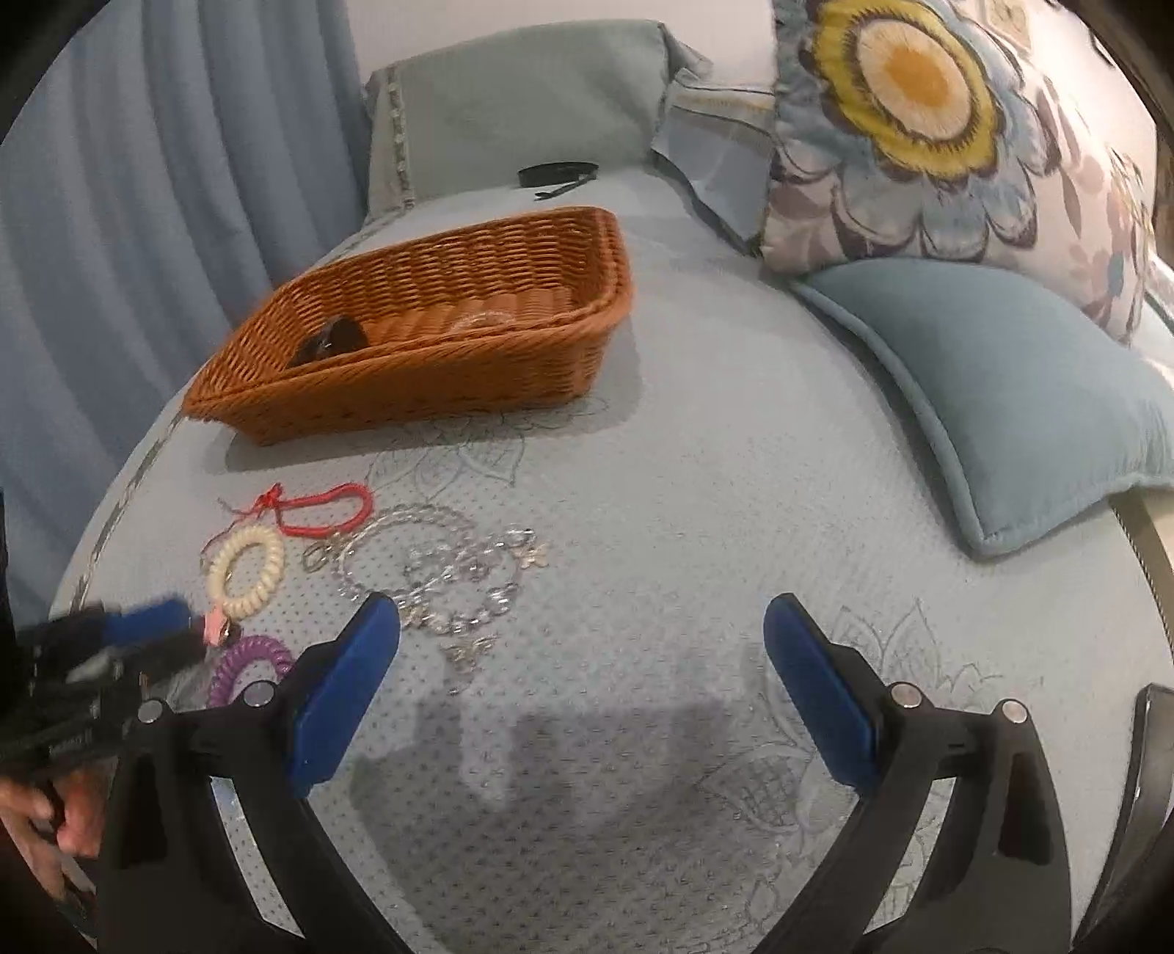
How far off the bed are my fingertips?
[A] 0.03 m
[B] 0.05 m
[A] 0.03 m
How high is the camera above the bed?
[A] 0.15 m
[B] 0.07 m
[A] 0.15 m
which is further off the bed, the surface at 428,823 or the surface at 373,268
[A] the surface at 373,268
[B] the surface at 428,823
[A] the surface at 373,268
